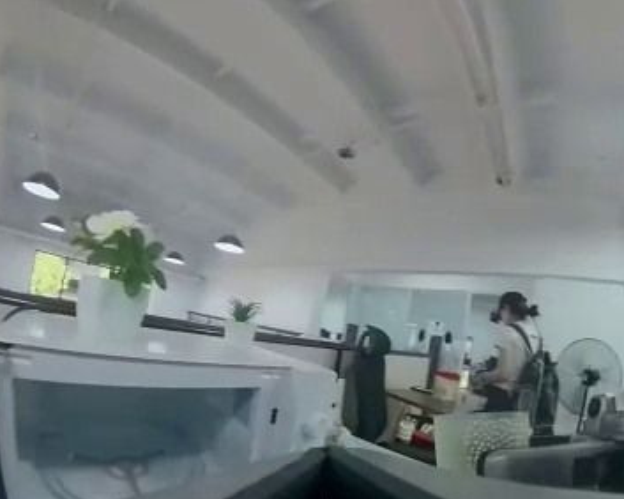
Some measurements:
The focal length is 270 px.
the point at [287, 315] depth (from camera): 482 centimeters
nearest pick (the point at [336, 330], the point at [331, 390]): the point at [331, 390]
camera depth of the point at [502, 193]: 304 centimeters
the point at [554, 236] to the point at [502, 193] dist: 84 centimeters
